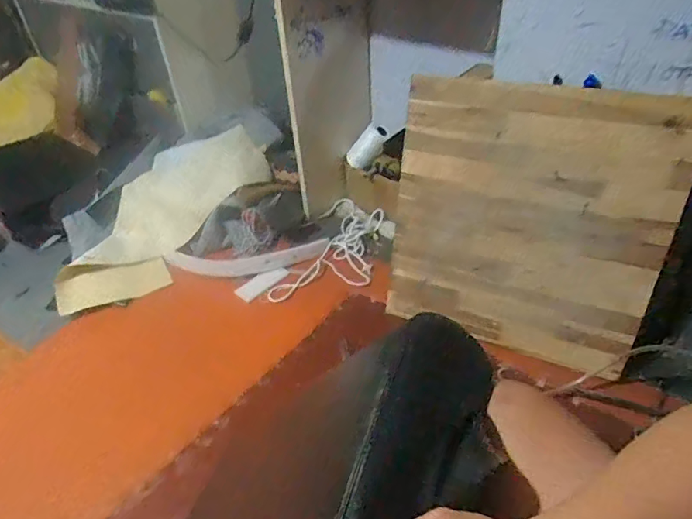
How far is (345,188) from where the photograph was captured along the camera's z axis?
1328mm

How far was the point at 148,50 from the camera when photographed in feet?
4.665

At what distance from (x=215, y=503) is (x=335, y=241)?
66.4cm

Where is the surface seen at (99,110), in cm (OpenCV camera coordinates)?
(-80.8, -48.9, 157.3)

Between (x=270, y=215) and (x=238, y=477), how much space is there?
0.645 meters

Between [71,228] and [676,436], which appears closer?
[676,436]

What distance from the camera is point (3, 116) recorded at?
1.886m

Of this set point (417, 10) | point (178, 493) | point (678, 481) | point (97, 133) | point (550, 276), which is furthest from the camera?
point (97, 133)

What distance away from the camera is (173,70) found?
4.742 ft

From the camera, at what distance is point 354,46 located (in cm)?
123.7

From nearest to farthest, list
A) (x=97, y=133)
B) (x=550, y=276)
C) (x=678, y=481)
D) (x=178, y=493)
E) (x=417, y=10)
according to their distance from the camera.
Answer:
(x=678, y=481) < (x=178, y=493) < (x=550, y=276) < (x=417, y=10) < (x=97, y=133)

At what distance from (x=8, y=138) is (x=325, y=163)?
57.83 inches

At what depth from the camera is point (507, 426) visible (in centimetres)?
48.0

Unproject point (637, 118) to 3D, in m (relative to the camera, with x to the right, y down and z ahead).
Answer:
(0.453, -0.219, 0.771)

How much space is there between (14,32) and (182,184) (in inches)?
47.41

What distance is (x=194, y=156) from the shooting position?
1393 mm

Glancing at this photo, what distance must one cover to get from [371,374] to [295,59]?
71.0cm

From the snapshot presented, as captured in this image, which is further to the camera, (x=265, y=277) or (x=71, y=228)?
(x=71, y=228)

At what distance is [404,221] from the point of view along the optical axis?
99.0cm

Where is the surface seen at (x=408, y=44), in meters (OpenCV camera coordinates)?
(0.151, -0.519, 1.179)

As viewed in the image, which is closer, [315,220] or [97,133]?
[315,220]

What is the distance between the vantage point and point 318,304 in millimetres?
1161

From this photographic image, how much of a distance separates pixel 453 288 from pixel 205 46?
96.3cm
